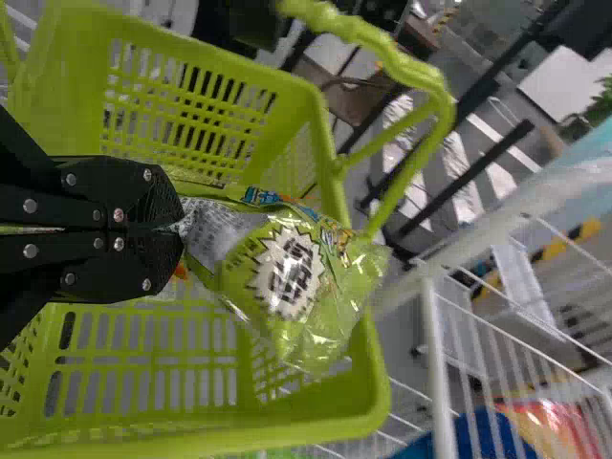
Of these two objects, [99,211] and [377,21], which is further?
[377,21]

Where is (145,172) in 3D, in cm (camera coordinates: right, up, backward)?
(-6.1, 2.0, -13.8)

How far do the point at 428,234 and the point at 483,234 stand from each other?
209.8 centimetres

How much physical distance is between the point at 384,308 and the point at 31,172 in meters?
0.33

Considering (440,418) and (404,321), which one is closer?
(440,418)

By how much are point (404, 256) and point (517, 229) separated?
1.85m

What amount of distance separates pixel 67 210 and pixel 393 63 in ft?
0.54

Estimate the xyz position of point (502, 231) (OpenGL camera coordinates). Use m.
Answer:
(0.148, -0.004, -0.289)

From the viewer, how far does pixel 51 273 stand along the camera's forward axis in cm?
10.7

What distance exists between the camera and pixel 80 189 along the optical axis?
0.367 feet

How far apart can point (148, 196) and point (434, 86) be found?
158mm

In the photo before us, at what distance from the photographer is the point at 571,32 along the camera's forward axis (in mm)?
1396

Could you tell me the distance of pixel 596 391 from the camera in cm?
39.0

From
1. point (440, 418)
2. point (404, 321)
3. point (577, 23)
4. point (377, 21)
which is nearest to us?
point (440, 418)

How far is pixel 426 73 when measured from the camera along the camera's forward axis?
0.677ft

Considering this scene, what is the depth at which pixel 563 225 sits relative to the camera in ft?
5.81

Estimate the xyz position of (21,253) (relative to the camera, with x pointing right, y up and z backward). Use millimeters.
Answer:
(-72, -7, -93)

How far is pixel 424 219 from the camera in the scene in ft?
6.86

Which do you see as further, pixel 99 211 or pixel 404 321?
pixel 404 321

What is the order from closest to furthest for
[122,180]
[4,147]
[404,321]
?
[4,147], [122,180], [404,321]

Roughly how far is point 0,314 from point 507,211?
0.977 ft

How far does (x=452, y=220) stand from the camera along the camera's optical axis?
2.70 m

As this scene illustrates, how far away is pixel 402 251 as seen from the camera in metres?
2.08
